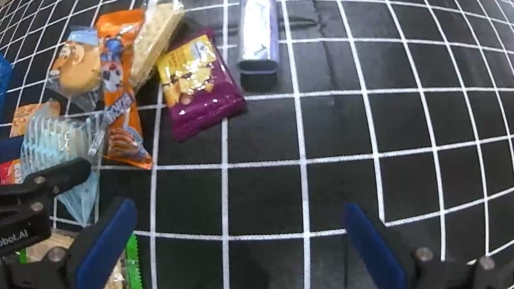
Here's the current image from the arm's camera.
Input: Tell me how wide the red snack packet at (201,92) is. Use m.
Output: Approximately 0.049 meters
